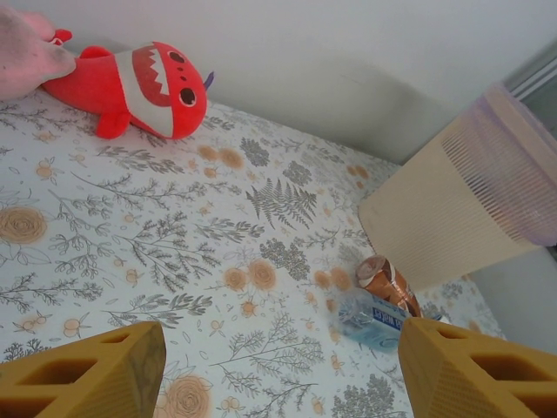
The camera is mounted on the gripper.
Relative to where the hand is now, is the brown-labelled bottle left or right?

Right

Range to the brown-labelled bottle? No need to be exact.

50 cm

